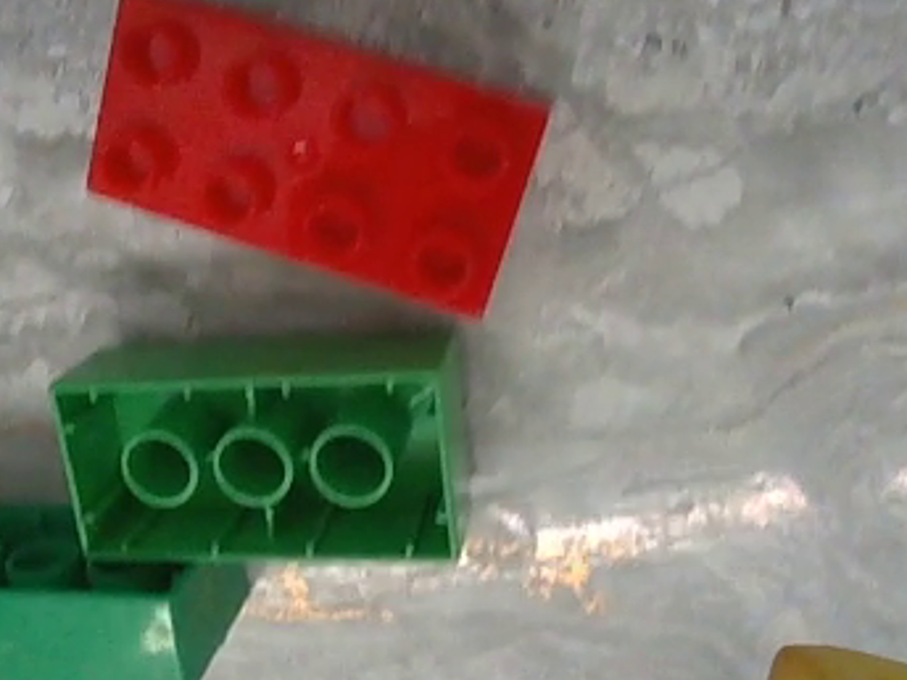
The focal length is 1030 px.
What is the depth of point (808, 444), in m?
0.164
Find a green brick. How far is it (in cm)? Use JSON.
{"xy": [301, 446], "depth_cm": 16.4}
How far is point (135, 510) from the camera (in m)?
0.177
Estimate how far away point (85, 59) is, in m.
0.171
